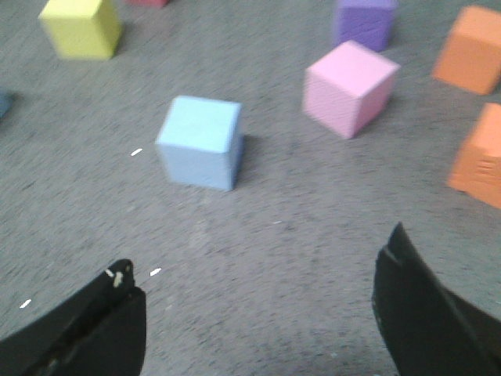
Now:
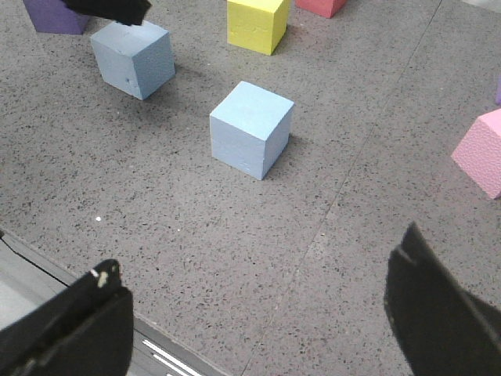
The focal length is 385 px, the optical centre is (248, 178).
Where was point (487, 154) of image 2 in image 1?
[328, 100]
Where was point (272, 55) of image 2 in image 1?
[114, 56]
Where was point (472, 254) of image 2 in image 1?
[337, 196]
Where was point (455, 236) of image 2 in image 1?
[320, 184]
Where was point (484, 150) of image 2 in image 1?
[325, 97]
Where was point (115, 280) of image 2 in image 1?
on the gripper
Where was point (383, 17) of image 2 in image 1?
out of view
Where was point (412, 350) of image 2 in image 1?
on the gripper
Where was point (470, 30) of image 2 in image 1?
out of view
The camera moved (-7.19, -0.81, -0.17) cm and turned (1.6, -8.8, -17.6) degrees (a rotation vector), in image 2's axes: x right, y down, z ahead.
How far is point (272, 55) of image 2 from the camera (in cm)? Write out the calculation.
Match in image 1: (114, 56)
Lens distortion: small
Corrected for the turn = (114, 56) rotated by (-1.6, 8.8, 17.6) degrees = (217, 47)
Shift in x = 217 - 272 = -55 px
Pixels from centre = 217 - 248 = -31 px
Depth = (focal length * move right - pixels from centre * move ahead) / shift = (385 * (-7.19) - (-31) * (-0.17)) / (-55) = (-2768.15 - 5.27) / (-55) = -2773.42 / (-55) = 50.4 cm
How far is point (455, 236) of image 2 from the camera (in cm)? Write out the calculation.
Match in image 1: (320, 184)
Lens distortion: small
Corrected for the turn = (320, 184) rotated by (-1.6, 8.8, 17.6) degrees = (376, 227)
Shift in x = 376 - 455 = -79 px
Pixels from centre = 376 - 248 = 128 px
Depth = (focal length * move right - pixels from centre * move ahead) / shift = (385 * (-7.19) - 128 * (-0.17)) / (-79) = (-2768.15 - (-21.76)) / (-79) = -2746.39 / (-79) = 34.8 cm
